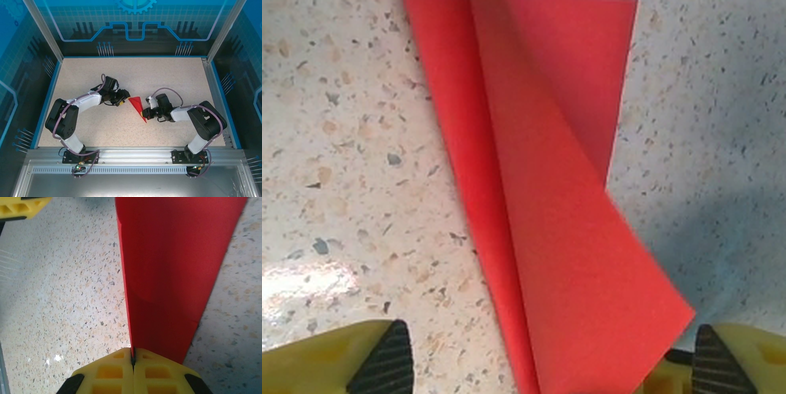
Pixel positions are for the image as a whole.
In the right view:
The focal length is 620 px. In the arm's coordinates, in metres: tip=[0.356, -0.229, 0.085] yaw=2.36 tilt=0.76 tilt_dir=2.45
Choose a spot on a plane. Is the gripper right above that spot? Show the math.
Plane: at (543, 223)
Where the gripper would land: (333, 181)
Gap right in the picture ≈ 0.044 m
Gap up in the picture ≈ -0.019 m
Picture right, in the arm's axes = (cos(yaw), sin(yaw)) = (cos(2.36), sin(2.36)) = (-0.710, 0.704)
Picture up, in the arm's axes = (-sin(yaw), cos(yaw)) = (-0.704, -0.710)
Move = gap right × picture right + gap up × picture up = 0.044 × (-0.710, 0.704) + (-0.019) × (-0.704, -0.710) = (-0.018, 0.044) m
Target = tip + move = (0.356, -0.229) + (-0.018, 0.044) = (0.338, -0.185) m
Distance to move = √((-0.018)² + 0.044²) = 0.048 m
Lined up (within 0.02 m)? 0.048 ≥ 0.02, so no
